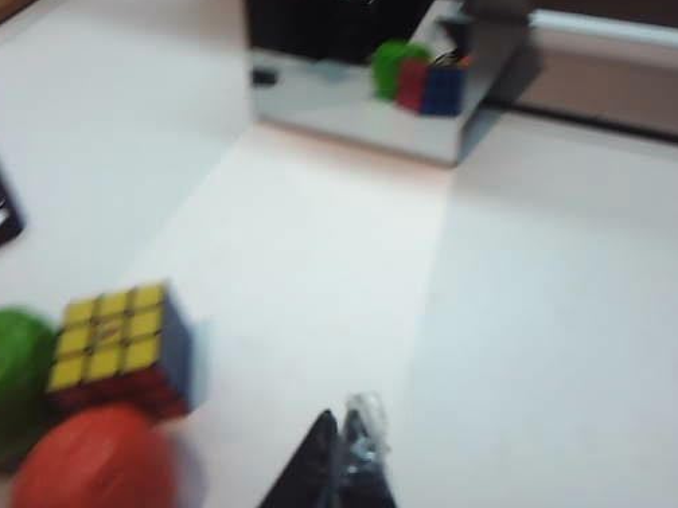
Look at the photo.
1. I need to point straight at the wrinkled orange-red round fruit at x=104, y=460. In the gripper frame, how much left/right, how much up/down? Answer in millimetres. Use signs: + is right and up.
[-128, -171]
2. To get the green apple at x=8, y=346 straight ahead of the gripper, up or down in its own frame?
down
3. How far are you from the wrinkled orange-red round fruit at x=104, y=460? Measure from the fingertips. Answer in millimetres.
239
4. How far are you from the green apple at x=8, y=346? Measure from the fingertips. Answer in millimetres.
309
